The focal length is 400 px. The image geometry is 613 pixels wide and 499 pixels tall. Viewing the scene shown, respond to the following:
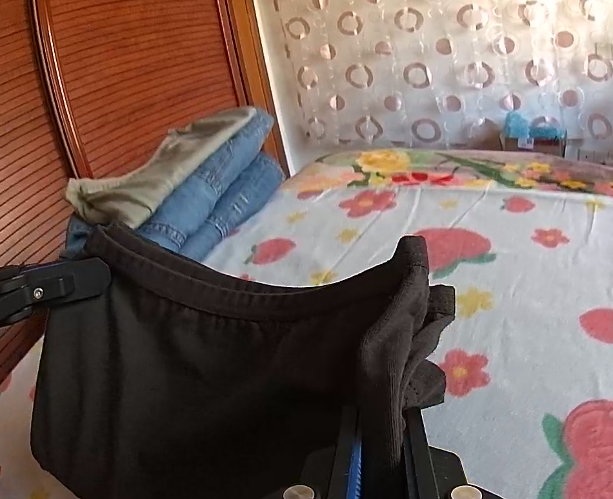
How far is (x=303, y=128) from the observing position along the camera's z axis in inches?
96.10

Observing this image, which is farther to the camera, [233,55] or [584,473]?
[233,55]

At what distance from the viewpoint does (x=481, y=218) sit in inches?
15.26

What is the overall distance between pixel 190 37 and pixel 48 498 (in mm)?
1231

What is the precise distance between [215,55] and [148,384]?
1279mm

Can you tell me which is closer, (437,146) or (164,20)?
(164,20)

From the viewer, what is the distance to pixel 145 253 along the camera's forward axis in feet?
0.67

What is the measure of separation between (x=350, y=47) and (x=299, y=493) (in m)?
2.31

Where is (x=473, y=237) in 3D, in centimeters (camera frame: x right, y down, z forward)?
(15.0, -1.4, 35.9)

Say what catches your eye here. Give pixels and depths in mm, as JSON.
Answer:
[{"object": "black pants", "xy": [177, 368], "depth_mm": 187}, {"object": "bed", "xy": [610, 291], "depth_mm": 252}]

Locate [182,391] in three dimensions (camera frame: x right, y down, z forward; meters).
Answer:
(-0.060, 0.063, 0.182)

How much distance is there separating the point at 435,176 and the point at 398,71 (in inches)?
40.55

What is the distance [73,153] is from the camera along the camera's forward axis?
842 mm

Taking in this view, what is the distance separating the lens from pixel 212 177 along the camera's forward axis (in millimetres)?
476

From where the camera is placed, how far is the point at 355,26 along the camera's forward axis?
6.570 feet

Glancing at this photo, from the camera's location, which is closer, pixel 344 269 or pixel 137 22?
pixel 344 269

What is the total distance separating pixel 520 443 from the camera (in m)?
0.17

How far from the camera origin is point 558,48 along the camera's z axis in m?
1.59
